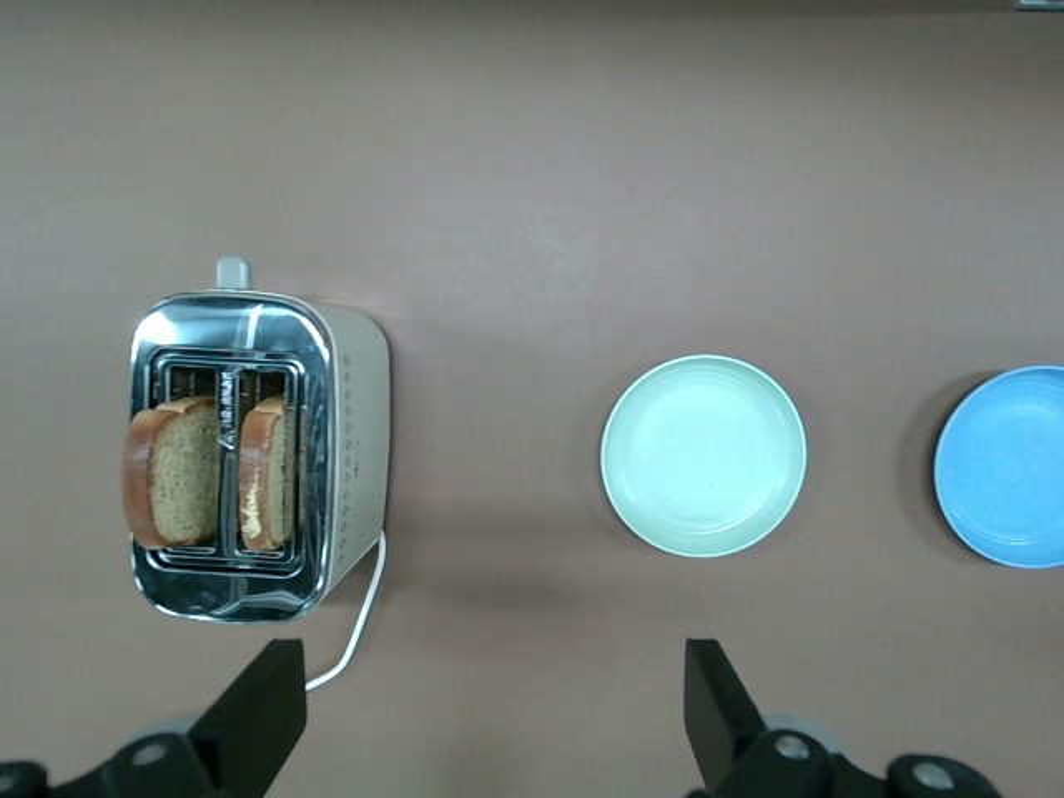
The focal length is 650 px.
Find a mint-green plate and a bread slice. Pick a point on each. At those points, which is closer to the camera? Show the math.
Mint-green plate: pixel (704, 439), depth ≈ 63.9 cm
Bread slice: pixel (172, 439), depth ≈ 44.7 cm
Depths: 44.7 < 63.9
Closer to the camera: bread slice
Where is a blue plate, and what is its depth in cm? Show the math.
Pixel: (999, 458)
Edge pixels: (999, 376), (999, 561)
Size in pixels = 561 - 376 = 185 px
Actual size ≈ 18.3 cm
Depth = focal length · actual size / size in pixels = 650 · 18.3 / 185 = 64.3 cm
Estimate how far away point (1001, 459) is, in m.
0.636
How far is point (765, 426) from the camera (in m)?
0.635
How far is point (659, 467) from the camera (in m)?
0.642
